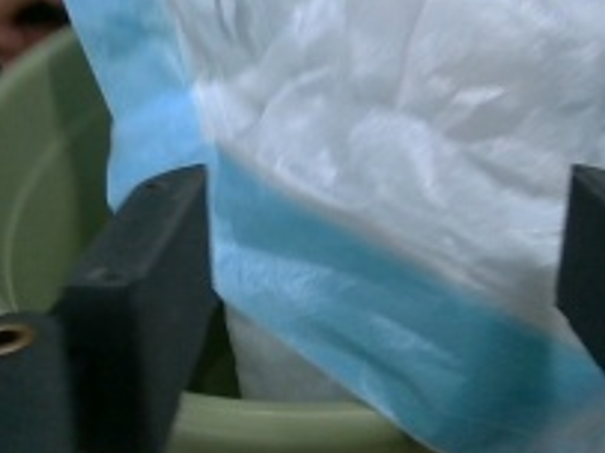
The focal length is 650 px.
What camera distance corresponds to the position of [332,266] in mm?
155

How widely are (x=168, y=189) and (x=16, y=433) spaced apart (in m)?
0.047

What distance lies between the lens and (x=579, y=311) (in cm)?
9.8

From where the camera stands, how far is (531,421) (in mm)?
144

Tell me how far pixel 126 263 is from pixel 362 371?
83 millimetres

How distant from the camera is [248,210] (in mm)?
164

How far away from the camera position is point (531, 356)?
0.141 m

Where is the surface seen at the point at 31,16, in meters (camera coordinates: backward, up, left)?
(-0.310, 0.102, 0.131)

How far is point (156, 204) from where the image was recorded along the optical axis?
94mm

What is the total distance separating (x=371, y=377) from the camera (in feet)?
0.487

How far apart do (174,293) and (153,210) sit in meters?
0.013

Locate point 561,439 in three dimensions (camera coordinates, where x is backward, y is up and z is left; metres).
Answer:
(-0.147, -0.048, -0.058)

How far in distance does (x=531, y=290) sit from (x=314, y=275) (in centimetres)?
5.0

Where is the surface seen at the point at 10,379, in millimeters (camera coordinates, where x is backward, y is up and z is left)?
(-65, -15, 28)

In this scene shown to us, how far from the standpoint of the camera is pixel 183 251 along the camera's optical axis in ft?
0.298

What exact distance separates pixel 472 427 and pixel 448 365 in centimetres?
1.4

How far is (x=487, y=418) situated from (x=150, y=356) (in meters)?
0.091

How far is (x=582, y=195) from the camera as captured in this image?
0.309ft
